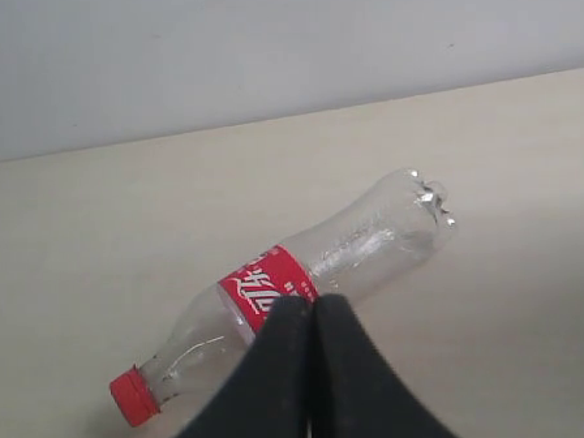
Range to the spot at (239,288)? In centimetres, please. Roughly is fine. 40 centimetres, roughly.
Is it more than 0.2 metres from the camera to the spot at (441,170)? Yes
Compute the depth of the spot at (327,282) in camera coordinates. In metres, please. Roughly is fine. Roughly 0.42 metres.
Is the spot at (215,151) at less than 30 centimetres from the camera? No
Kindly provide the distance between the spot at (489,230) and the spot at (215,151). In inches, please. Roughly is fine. About 14 inches.
